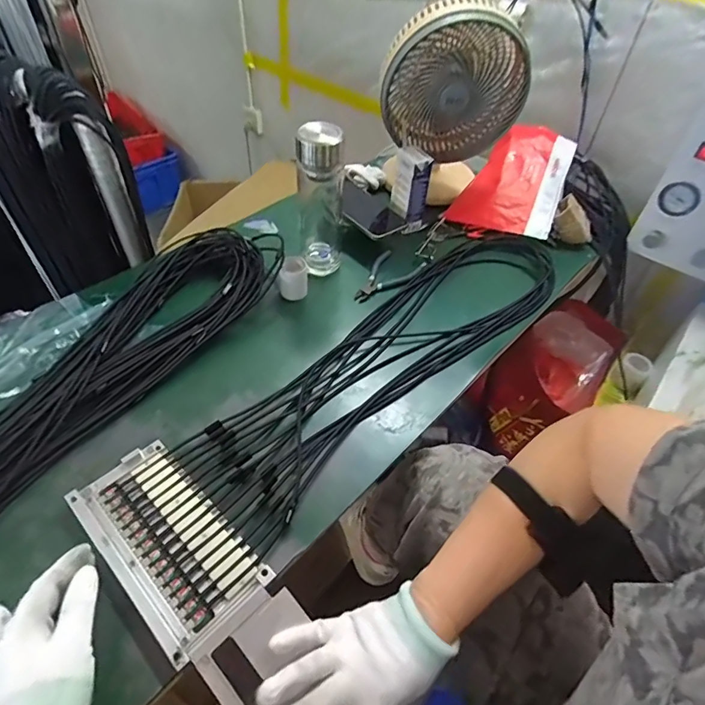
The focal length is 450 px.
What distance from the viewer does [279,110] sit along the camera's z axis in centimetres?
158.8

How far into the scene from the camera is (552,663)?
42.2 centimetres

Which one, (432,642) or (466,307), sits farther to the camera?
(466,307)

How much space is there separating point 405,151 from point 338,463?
510 mm

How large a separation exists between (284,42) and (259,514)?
1.516 m

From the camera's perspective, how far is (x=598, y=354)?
86.2 cm

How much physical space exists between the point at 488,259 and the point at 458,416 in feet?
1.048

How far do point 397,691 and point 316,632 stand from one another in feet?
0.250

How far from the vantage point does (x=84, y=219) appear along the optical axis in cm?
62.9

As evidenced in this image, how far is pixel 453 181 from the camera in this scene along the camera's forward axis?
893 millimetres

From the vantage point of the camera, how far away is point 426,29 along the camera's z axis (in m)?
0.644

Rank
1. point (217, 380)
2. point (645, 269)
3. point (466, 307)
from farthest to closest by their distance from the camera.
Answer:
point (645, 269), point (466, 307), point (217, 380)

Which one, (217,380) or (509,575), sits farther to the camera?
(217,380)

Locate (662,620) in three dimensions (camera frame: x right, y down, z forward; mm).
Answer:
(172, 149, 251)

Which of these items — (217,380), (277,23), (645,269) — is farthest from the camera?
(277,23)

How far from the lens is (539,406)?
29.92 inches

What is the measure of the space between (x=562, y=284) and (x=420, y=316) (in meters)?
0.229

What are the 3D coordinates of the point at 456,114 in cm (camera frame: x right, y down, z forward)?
(16.7, -38.2, 72.3)

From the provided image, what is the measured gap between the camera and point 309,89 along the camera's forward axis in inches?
58.43

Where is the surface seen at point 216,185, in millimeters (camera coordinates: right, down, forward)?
(-533, -653, 1765)

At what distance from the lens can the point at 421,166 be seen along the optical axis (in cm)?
71.4

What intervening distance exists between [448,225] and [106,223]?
0.551 m

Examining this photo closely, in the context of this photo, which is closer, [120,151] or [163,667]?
[163,667]
